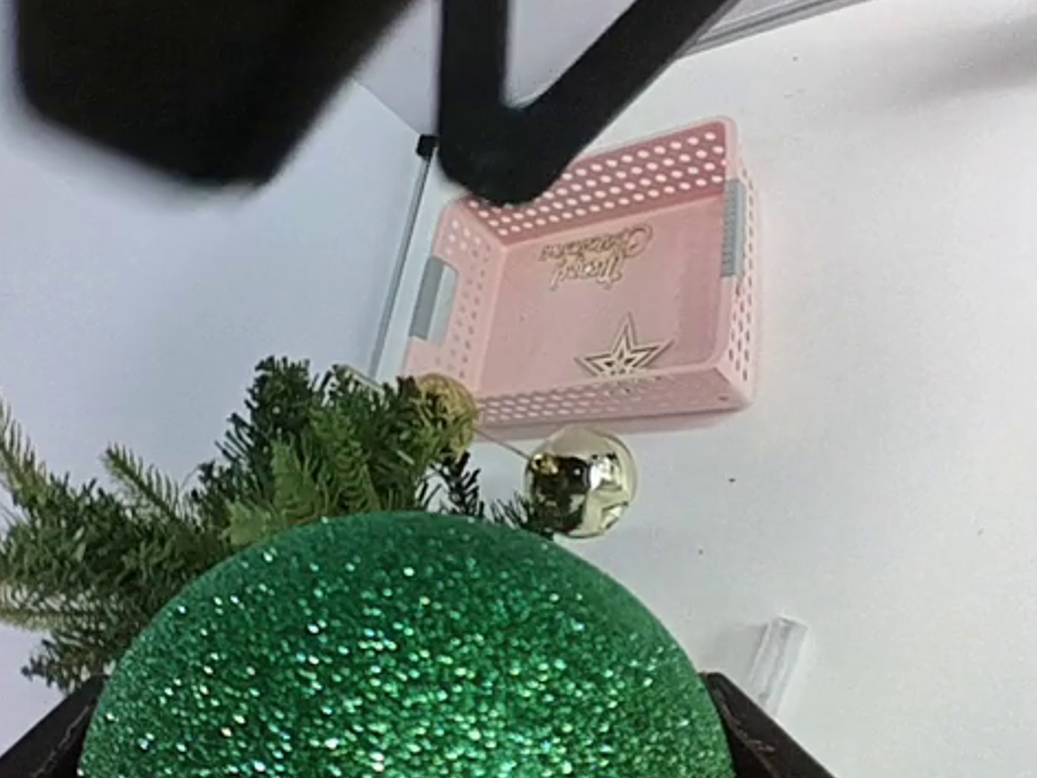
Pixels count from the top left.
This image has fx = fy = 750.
### In the image, to move the pink basket @ (592, 304) to the green glitter ball @ (385, 695), is the direction down or up?
down

### If the pink basket @ (592, 304) is your reference, is the shiny gold ball @ (581, 475) up or down in this image?
down

### Keeping the shiny gold ball @ (581, 475) where it is, which way must the green glitter ball @ (385, 695) be moved to reach it, right or left?
right

### Imagine someone sliding the pink basket @ (592, 304) over to the green glitter ball @ (385, 695). Right or left, in the image?
left

### Would a robot that picked up the shiny gold ball @ (581, 475) and carried it to the green glitter ball @ (385, 695) need to move it farther from the camera or closer to the camera?
closer

### For the shiny gold ball @ (581, 475) to reach the pink basket @ (592, 304), which depth direction relative to the camera is needed: farther or closer?
farther

### Would the shiny gold ball @ (581, 475) be too wide to fit between fingers spread 3 cm apart? Answer yes or no.
yes

